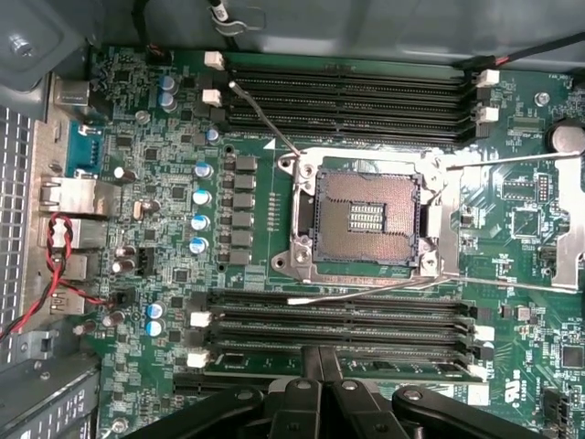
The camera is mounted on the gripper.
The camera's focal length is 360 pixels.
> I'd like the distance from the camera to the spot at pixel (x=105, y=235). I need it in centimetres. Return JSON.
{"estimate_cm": 19.9}
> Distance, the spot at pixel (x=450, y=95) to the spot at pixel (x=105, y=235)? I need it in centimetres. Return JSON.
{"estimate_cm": 21.0}
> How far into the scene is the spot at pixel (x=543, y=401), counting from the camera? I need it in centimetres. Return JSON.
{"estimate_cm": 20.1}
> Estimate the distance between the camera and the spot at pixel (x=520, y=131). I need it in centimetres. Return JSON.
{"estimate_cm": 20.8}
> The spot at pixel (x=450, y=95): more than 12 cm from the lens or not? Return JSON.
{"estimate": true}
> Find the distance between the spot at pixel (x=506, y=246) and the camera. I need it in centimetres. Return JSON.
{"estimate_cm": 20.5}
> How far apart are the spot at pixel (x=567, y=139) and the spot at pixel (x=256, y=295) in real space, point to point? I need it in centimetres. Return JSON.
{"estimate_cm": 19.6}
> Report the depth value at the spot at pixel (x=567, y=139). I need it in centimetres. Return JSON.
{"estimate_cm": 20.2}
